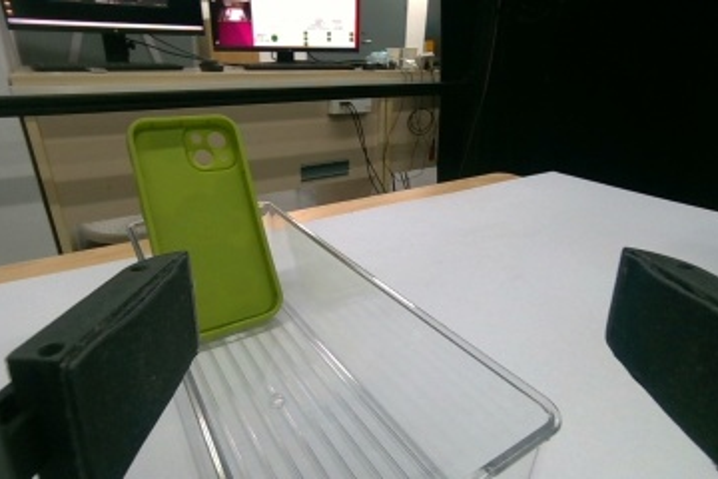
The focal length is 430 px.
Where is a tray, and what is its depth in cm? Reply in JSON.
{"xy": [348, 392], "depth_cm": 24.5}
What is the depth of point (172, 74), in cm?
131.4
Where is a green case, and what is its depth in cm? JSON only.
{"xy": [186, 148], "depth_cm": 30.6}
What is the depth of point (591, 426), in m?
0.23
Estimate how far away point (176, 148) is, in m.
0.30
